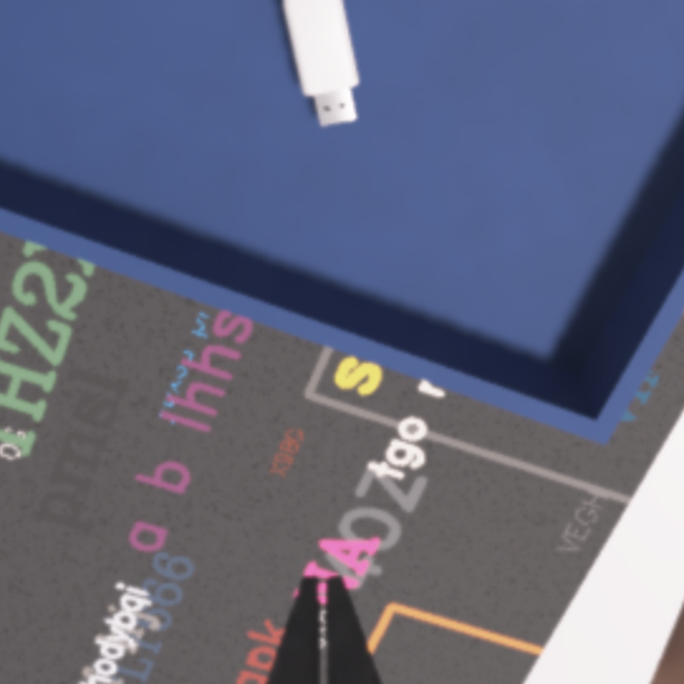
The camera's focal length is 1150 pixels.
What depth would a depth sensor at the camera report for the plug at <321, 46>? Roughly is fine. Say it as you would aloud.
Thirty-six centimetres.
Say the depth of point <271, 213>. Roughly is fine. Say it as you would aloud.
Forty centimetres.
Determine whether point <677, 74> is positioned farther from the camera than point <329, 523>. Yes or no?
No.
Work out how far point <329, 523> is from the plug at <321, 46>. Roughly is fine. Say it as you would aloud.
Twenty centimetres.
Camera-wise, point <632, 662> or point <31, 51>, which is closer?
Point <31, 51>.
